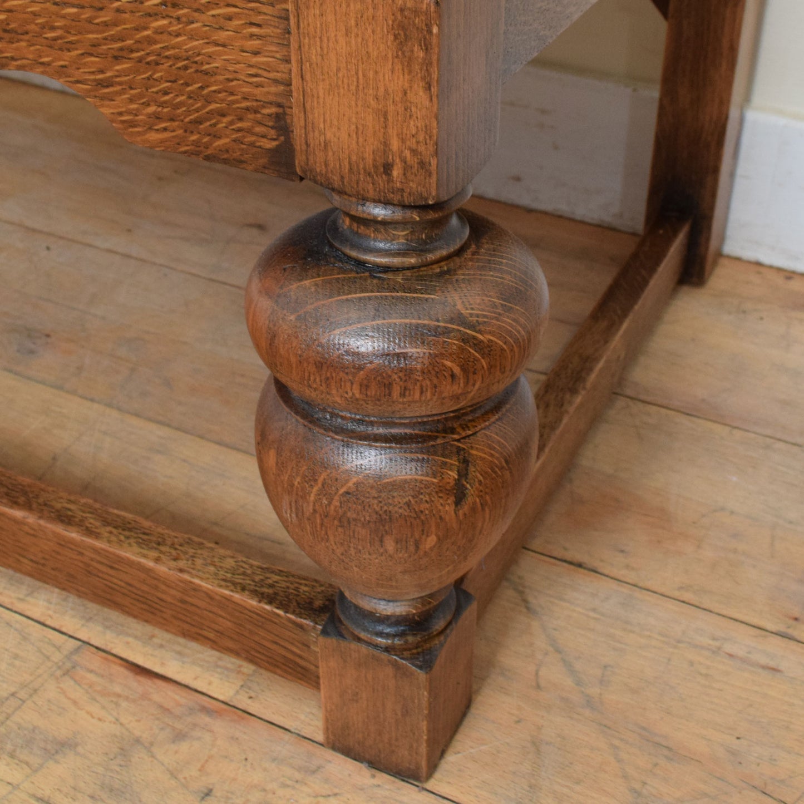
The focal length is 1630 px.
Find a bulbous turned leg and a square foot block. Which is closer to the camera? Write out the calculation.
Bulbous turned leg: pixel (395, 445), depth ≈ 83.4 cm
Square foot block: pixel (397, 695), depth ≈ 94.9 cm
Comparison: 83.4 < 94.9
Closer to the camera: bulbous turned leg
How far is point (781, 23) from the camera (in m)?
1.405
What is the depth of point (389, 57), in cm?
75.2
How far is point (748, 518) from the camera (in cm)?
117.5
